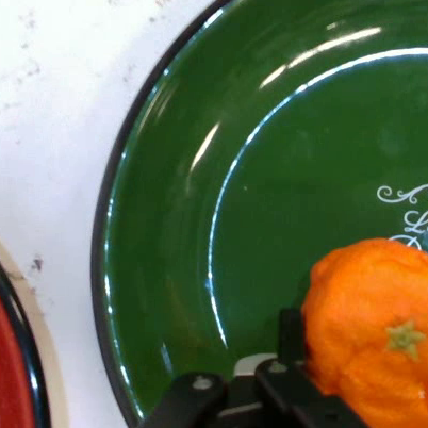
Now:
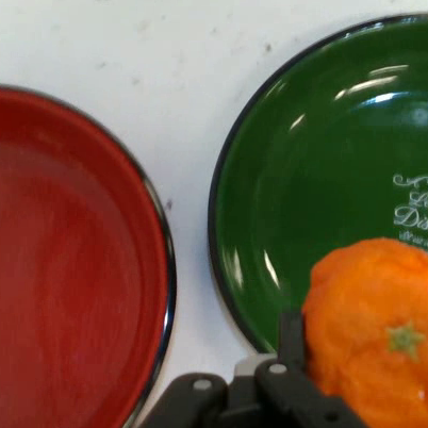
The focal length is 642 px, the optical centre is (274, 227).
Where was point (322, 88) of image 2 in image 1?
[255, 58]
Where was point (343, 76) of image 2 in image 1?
[287, 35]
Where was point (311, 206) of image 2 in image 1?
[256, 246]
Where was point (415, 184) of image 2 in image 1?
[411, 198]
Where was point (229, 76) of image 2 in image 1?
[109, 43]
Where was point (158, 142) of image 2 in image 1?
[6, 160]
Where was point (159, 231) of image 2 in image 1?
[7, 330]
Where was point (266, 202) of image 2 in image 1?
[186, 248]
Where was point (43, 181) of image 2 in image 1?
out of view
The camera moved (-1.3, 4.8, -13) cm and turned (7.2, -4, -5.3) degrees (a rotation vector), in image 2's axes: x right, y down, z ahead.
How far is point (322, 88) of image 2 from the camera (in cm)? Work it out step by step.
Match in image 1: (255, 58)
Lens distortion: small
With the camera's turn undone = (255, 58) rotated by (-7.2, 4, 5.3) degrees = (311, 143)
Parallax in y = 143 - 88 = 55 px
Pixels from centre = 143 - 227 = -84 px
Depth = (focal length * move down - pixels from centre * move ahead) / parallax = (642 * 4.8 - (-84) * (-13)) / 55 = (3081.6 - 1092) / 55 = 1989.6 / 55 = 36.2 cm
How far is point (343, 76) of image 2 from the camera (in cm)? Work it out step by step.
Match in image 1: (287, 35)
Lens distortion: small
With the camera's turn undone = (287, 35) rotated by (-7.2, 4, 5.3) degrees = (345, 123)
Parallax in y = 123 - 76 = 47 px
Pixels from centre = 123 - 227 = -104 px
Depth = (focal length * move down - pixels from centre * move ahead) / parallax = (642 * 4.8 - (-104) * (-13)) / 47 = (3081.6 - 1352) / 47 = 1729.6 / 47 = 36.8 cm
